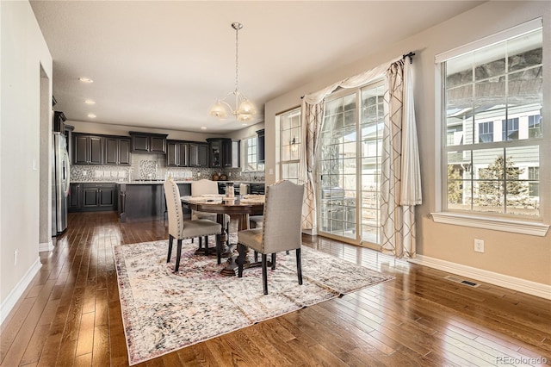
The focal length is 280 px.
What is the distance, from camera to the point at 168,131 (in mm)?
9531

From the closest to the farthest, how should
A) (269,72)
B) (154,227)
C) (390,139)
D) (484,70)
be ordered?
(484,70)
(390,139)
(269,72)
(154,227)

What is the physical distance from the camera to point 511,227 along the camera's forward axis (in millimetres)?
2580

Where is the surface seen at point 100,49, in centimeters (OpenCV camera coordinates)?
(-227, -174, 368)

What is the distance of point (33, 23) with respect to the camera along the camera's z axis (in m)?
2.87

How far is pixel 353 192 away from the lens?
4.31m

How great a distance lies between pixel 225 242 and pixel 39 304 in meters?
1.92

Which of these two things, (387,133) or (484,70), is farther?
(387,133)

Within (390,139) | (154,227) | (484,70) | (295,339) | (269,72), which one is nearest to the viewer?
(295,339)

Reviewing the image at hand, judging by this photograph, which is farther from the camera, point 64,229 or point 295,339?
point 64,229

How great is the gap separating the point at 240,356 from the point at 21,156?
8.29ft

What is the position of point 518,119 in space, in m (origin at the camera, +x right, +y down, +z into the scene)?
(2.27, -0.60, 2.65)

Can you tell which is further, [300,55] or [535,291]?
[300,55]

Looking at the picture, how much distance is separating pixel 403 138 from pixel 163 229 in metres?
4.42

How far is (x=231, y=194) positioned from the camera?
335 centimetres

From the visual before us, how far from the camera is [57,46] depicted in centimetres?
359

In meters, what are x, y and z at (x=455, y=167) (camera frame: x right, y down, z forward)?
(1.98, -0.18, 3.13)

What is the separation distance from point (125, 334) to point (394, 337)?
5.51 ft

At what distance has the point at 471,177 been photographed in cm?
301

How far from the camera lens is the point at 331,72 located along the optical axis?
449 cm

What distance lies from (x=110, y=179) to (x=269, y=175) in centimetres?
561

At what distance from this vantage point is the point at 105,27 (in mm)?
3139

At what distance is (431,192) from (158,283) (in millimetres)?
3015
